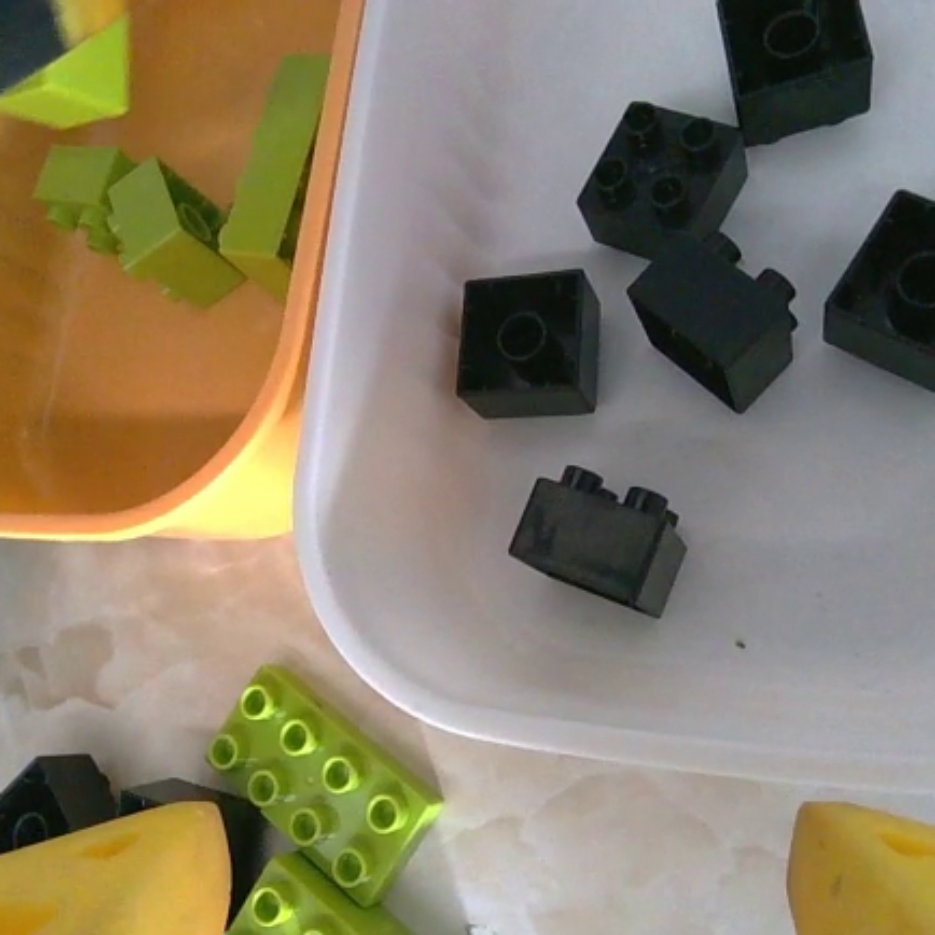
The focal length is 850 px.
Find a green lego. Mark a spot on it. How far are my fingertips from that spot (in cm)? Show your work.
Where the fingertips would meet: pixel (510, 846), depth: about 9.3 cm
Green lego: pixel (261, 227), depth: about 23.4 cm
Forward = object depth - fingertip depth = 23.4 - 9.3 = 14.1 cm
Right of the fingertips: about -6.8 cm
Down from the fingertips: about -11.8 cm
Total distance = sqrt(forward^2 + right^2 + down^2) = sqrt(14.1^2 + (-6.8)^2 + (-11.8)^2) = 19.6 cm
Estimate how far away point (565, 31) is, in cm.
25.0
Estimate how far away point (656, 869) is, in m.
0.198
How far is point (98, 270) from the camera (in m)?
0.296
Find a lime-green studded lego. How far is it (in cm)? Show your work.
Position in the image: (358, 813)
Opposite edges: (282, 831), (361, 733)
Apparent span = sqrt((361 - 282)^2 + (831 - 733)^2) = 126 px
Physical span: about 3.2 cm
Distance from the camera = focal length * physical span / apparent span = 850 * 3.2 / 126 = 21.6 cm
